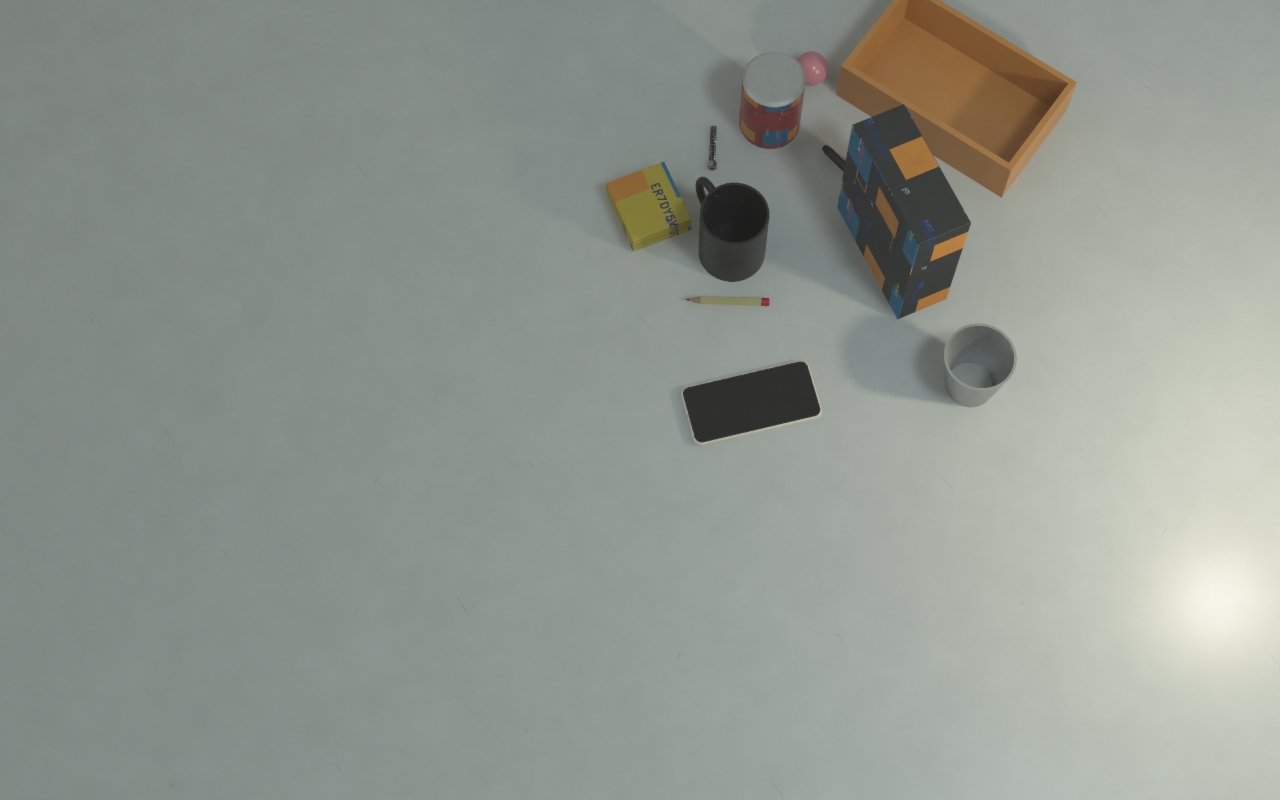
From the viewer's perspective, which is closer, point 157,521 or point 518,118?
point 157,521

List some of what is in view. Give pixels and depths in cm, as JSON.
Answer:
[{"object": "can", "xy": [771, 100], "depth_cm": 229.4}, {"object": "mug", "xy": [731, 229], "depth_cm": 235.2}]

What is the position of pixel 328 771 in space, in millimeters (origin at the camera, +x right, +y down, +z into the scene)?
(-335, 400, 2127)

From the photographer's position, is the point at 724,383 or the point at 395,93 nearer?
the point at 724,383

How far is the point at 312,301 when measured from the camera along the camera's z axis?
2.328m

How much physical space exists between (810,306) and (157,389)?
0.765m

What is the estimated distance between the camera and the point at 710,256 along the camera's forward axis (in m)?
2.291

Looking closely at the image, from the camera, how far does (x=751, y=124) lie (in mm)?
2353

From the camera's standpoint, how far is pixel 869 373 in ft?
7.507

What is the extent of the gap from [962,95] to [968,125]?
0.042 m

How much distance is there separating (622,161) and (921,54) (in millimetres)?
396

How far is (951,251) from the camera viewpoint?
2186 mm

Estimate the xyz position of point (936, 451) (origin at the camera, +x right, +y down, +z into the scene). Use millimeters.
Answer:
(338, 59, 2252)

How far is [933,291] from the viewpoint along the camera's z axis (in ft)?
7.472

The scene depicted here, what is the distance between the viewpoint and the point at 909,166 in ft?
7.080

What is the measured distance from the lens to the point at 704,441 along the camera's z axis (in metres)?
2.251

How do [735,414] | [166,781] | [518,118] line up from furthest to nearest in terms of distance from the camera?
[518,118] > [735,414] > [166,781]

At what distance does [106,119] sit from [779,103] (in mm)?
824
